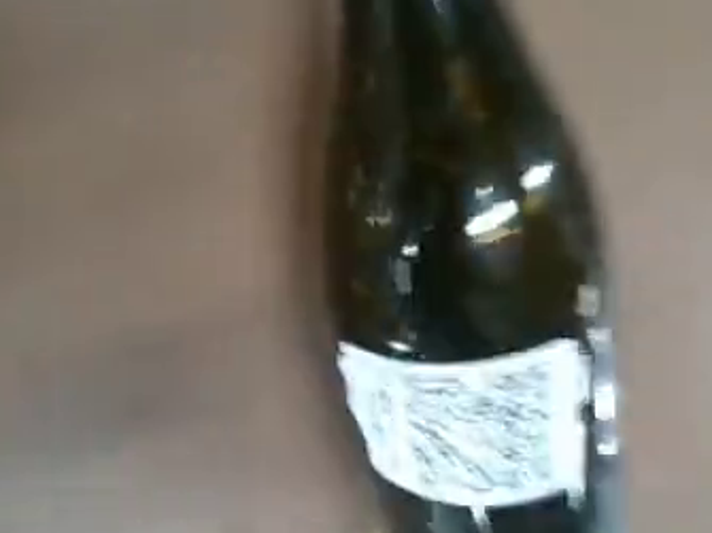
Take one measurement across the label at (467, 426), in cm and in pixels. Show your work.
True size: about 6.5 cm
Endpoints: (360, 430), (585, 423)
Size in the image = sqrt((585 - 360)^2 + (430 - 423)^2) = 225 px
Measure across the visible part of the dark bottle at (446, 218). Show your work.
True size: about 7.1 cm
Endpoints: (329, 231), (591, 204)
Size in the image = sqrt((591 - 329)^2 + (231 - 204)^2) = 263 px
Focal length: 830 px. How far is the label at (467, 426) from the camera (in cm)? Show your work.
Distance from the camera = focal length * true size / size in the image = 830 * 6.5 / 225 = 24.0 cm
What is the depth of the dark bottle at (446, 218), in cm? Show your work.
Distance from the camera = focal length * true size / size in the image = 830 * 7.1 / 263 = 22.4 cm
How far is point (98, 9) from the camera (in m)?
0.208
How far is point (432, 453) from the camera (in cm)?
23.1
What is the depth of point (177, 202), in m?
0.239
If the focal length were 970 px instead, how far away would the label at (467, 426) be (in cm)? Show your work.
Distance from the camera = focal length * true size / size in the image = 970 * 6.5 / 225 = 28.0 cm
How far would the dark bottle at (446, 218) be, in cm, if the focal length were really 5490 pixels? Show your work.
Distance from the camera = focal length * true size / size in the image = 5490 * 7.1 / 263 = 148.2 cm
